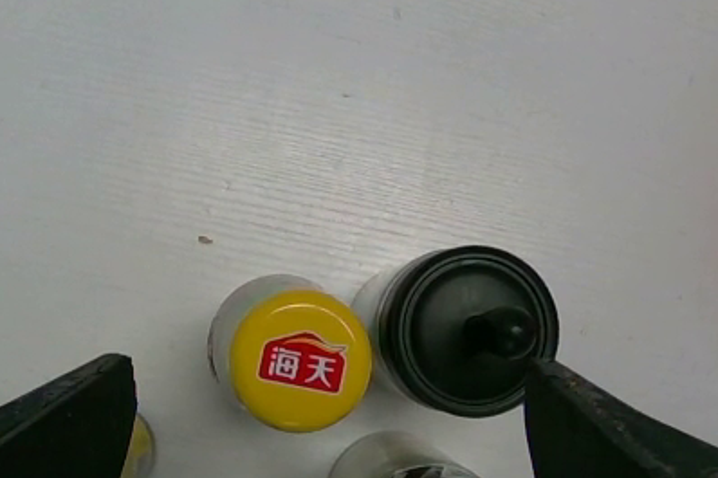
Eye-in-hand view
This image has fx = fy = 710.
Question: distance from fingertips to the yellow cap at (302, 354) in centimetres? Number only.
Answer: 1.2

